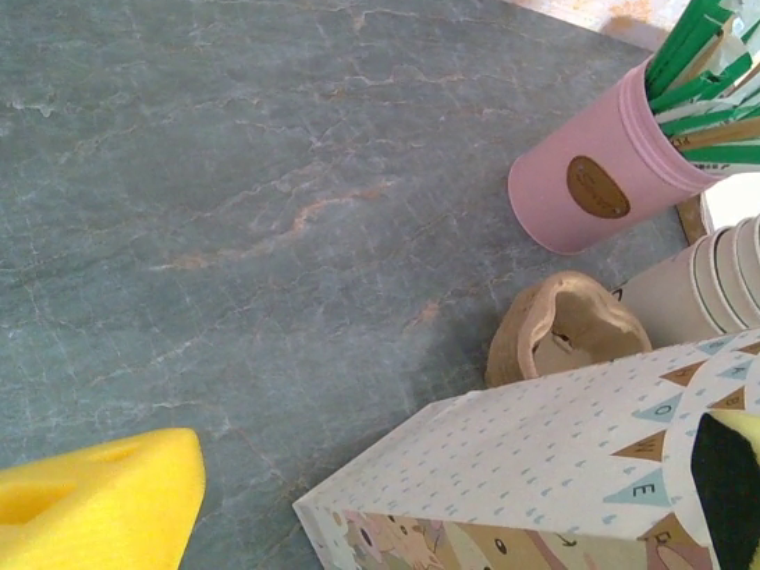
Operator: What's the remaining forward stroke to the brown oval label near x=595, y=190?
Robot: Along where the gripper points, the separation between its tips and the brown oval label near x=595, y=190 is 31.8 centimetres.
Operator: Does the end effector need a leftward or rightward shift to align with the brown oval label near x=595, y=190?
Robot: The side of the gripper that the brown oval label near x=595, y=190 is on is the right.
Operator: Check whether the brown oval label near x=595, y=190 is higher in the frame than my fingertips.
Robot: Yes.
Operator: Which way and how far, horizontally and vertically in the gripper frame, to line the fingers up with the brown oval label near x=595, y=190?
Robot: Aligning the claw with the brown oval label near x=595, y=190 in the end effector's frame takes 11.1 centimetres to the right and 7.6 centimetres down.
